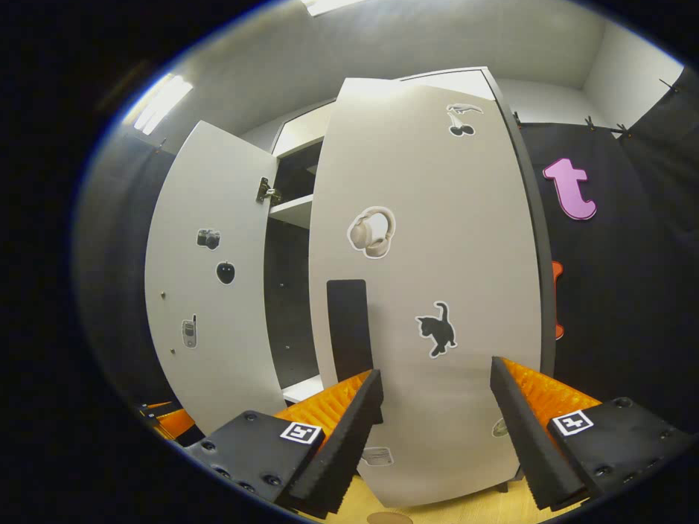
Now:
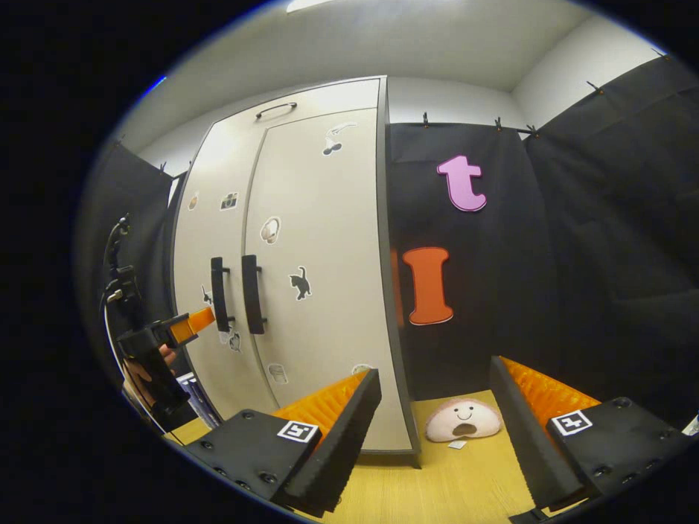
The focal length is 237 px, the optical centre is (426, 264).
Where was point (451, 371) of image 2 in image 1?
hidden
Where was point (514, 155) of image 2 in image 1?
[614, 157]
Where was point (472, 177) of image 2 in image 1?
[579, 182]
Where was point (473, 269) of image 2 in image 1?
[588, 285]
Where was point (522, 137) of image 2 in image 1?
[616, 137]
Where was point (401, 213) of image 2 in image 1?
hidden
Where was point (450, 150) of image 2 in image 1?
[551, 153]
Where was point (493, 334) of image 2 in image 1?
[601, 357]
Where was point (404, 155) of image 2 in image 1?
hidden
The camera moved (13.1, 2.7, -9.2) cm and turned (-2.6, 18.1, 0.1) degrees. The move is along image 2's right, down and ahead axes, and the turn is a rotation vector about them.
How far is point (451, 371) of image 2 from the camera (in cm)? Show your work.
Match in image 1: hidden, so can't triangulate
Depth by eye ≈ 87.9 cm
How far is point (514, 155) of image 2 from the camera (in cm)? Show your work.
Match in image 1: (614, 157)
Lens distortion: too large to triangulate
Depth by eye ≈ 92.3 cm
